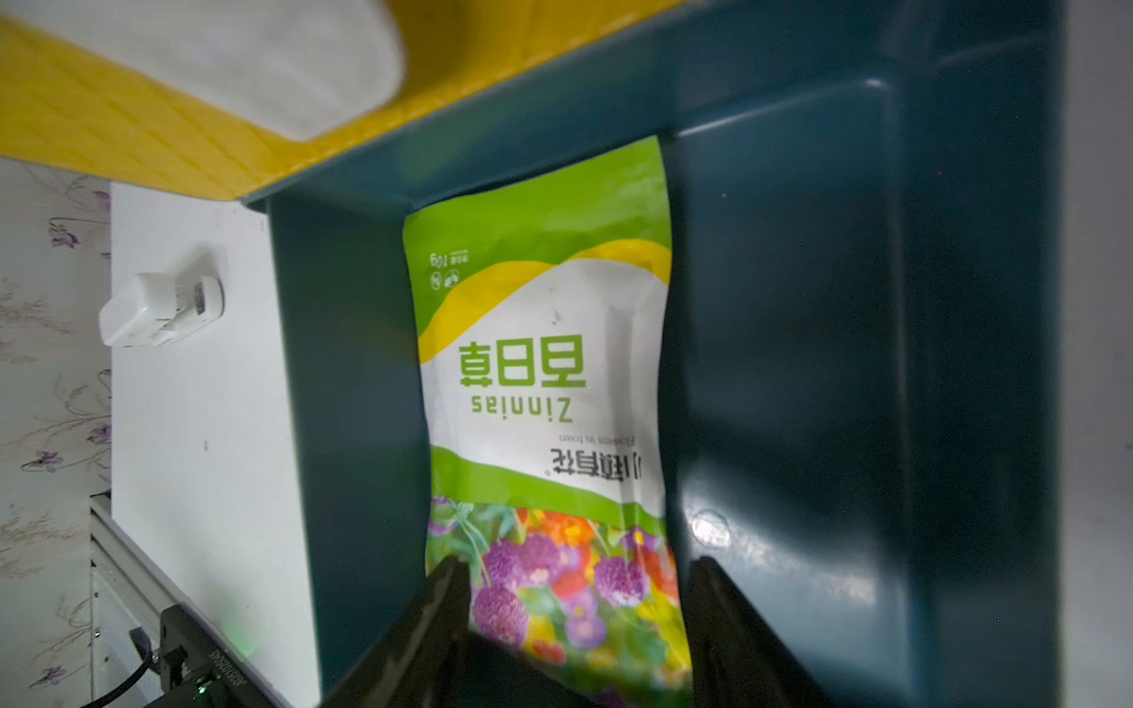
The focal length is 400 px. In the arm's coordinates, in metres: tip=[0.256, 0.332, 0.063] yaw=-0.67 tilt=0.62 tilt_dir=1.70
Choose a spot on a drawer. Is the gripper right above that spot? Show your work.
Drawer: pixel (797, 369)
Going straight down, the gripper lands at: (630, 507)
Error right in the image ≈ 0.048 m
Error up in the image ≈ 0.044 m
Image right, in the arm's axes = (cos(yaw), sin(yaw)) = (cos(-0.67), sin(-0.67)) = (0.784, -0.621)
Image up, in the arm's axes = (-sin(yaw), cos(yaw)) = (0.621, 0.784)
Move = error right × image right + error up × image up = 0.048 × (0.784, -0.621) + 0.044 × (0.621, 0.784) = (0.065, 0.005) m
Target = tip + move = (0.256, 0.332) + (0.065, 0.005) = (0.321, 0.337) m
Distance to move = √(0.065² + 0.005²) = 0.065 m
Lined up (within 0.02 m)? 0.065 ≥ 0.02, so no
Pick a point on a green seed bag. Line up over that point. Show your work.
Green seed bag: pixel (546, 369)
Going straight down, the gripper lands at: (630, 507)
Error right in the image ≈ -0.031 m
Error up in the image ≈ 0.042 m
Image right, in the arm's axes = (cos(yaw), sin(yaw)) = (cos(-0.67), sin(-0.67)) = (0.784, -0.621)
Image up, in the arm's axes = (-sin(yaw), cos(yaw)) = (0.621, 0.784)
Move = error right × image right + error up × image up = -0.031 × (0.784, -0.621) + 0.042 × (0.621, 0.784) = (0.002, 0.052) m
Target = tip + move = (0.256, 0.332) + (0.002, 0.052) = (0.258, 0.384) m
Distance to move = √(0.002² + 0.052²) = 0.052 m
Lined up already (within 0.02 m)? 0.052 ≥ 0.02, so no
